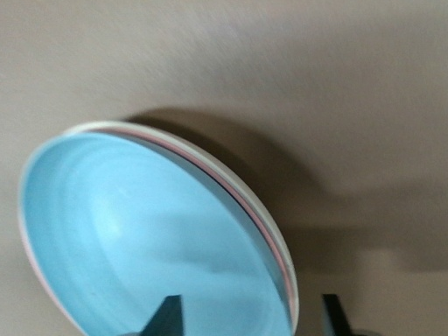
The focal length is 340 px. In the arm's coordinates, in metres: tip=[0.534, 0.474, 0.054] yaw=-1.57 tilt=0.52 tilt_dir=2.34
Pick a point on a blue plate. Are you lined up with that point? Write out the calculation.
Blue plate: at (150, 252)
Where the gripper would land: (267, 281)
Gap right in the picture ≈ -0.076 m
Gap up in the picture ≈ -0.002 m
Picture right, in the arm's axes = (cos(yaw), sin(yaw)) = (cos(-1.57), sin(-1.57)) = (0.001, -1.000)
Picture up, in the arm's axes = (-sin(yaw), cos(yaw)) = (1.000, 0.001)
Move = gap right × picture right + gap up × picture up = -0.076 × (0.001, -1.000) + (-0.002) × (1.000, 0.001) = (-0.002, 0.076) m
Target = tip + move = (0.534, 0.474) + (-0.002, 0.076) = (0.532, 0.550) m
Distance to move = √((-0.002)² + 0.076²) = 0.076 m
Lined up (within 0.02 m)? 0.076 ≥ 0.02, so no
